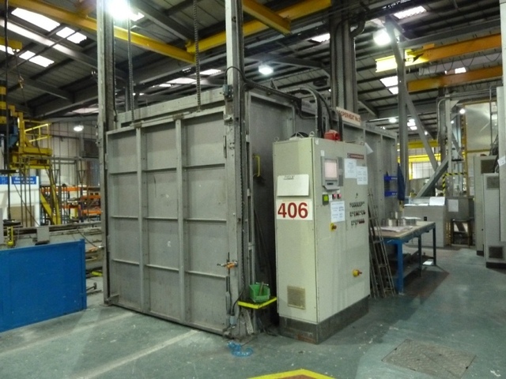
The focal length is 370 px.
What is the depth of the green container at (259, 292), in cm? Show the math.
Endpoints: (249, 292), (270, 293)
Actual span ≈ 22.7 cm
Apparent span = sqrt((270 - 249)^2 + (293 - 292)^2) = 21 px
Depth = focal length * actual span / apparent span = 370 * 22.7 / 21 = 400.0 cm
